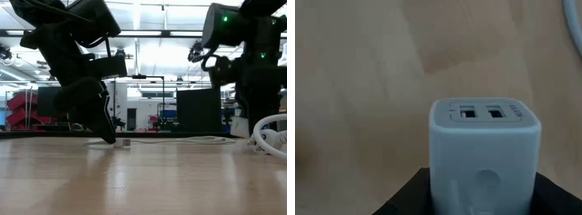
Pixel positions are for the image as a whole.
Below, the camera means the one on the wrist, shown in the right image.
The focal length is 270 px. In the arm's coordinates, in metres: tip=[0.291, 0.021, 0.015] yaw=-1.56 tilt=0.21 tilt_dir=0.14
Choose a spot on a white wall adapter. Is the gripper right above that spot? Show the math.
White wall adapter: at (486, 167)
Where the gripper would land: (475, 175)
Error right in the picture ~ 0.000 m
Error up in the picture ~ 0.013 m
Picture right, in the arm's axes = (cos(yaw), sin(yaw)) = (cos(-1.56), sin(-1.56)) = (0.011, -1.000)
Picture up, in the arm's axes = (-sin(yaw), cos(yaw)) = (1.000, 0.011)
Move = error right * picture right + error up * picture up = 0.000 * (0.011, -1.000) + 0.013 * (1.000, 0.011) = (0.013, 0.000) m
New position = tip + move = (0.291, 0.021) + (0.013, 0.000) = (0.304, 0.021) m
Distance to move = sqrt(0.013**2 + 0.000**2) = 0.013 m
Lined up (within 0.02 m)? 0.013 < 0.02, so yes
